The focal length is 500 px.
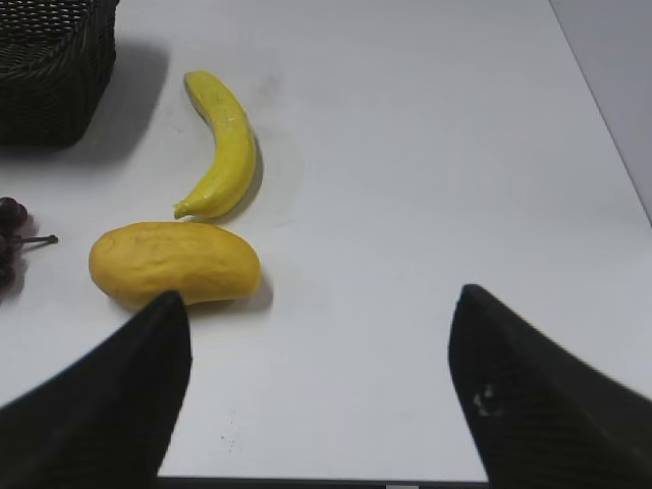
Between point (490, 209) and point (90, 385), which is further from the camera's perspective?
point (490, 209)

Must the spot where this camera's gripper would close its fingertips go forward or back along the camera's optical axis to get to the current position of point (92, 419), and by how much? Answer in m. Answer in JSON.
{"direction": "back", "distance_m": 0.048}

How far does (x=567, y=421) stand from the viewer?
2.79 inches

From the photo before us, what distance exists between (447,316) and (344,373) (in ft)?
0.278

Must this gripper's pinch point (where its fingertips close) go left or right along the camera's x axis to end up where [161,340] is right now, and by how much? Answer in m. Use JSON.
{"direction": "left", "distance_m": 0.032}

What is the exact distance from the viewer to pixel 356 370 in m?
0.330

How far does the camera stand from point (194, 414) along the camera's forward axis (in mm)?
313

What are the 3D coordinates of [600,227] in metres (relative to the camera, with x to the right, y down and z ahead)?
(0.217, 0.001, 0.402)

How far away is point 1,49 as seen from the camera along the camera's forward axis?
51.8 centimetres

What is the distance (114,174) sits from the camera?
430 mm

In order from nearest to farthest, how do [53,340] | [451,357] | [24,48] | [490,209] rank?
[451,357]
[53,340]
[490,209]
[24,48]

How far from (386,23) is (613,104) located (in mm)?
254

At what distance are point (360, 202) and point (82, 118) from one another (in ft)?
0.832

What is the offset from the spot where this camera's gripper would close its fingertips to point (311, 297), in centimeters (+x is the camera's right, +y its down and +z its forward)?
(-1.1, 2.7, 24.1)

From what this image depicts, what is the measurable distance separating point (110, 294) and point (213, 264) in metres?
0.074

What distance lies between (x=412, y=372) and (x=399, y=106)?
0.266m

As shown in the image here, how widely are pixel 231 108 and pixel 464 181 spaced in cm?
21.3

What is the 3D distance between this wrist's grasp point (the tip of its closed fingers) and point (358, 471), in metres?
0.210

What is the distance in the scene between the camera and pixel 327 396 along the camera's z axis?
0.320 m

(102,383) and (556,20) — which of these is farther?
(556,20)

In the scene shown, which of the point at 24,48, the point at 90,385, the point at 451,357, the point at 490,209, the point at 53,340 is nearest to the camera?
the point at 90,385

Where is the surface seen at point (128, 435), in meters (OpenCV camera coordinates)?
(-0.034, 0.036, 0.087)

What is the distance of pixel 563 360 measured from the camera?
8.7cm

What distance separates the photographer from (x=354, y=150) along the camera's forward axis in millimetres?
453

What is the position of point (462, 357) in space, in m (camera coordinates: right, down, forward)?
(0.030, 0.030, 0.114)

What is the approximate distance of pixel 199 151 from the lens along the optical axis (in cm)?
44.8

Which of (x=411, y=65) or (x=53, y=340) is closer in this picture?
(x=53, y=340)
